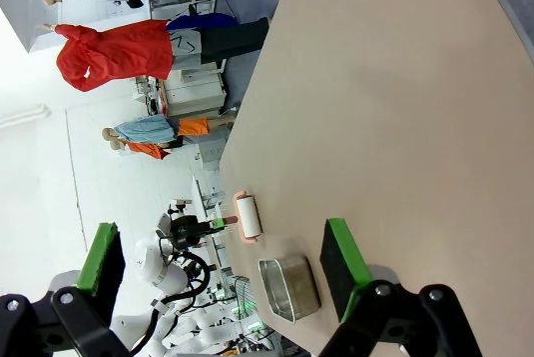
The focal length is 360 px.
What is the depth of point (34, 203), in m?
4.325
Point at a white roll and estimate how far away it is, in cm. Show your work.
Location: (248, 210)
Edge pixels: (244, 198), (253, 236)
Span in the image = √((253 − 244)² + (236 − 198)²) = 39 px
Real span ≈ 10.0 cm
Distance from the camera = focal length × real span / span in the image = 360 × 10.0 / 39 = 92.3 cm
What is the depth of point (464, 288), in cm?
24.3
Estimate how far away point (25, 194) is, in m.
4.328
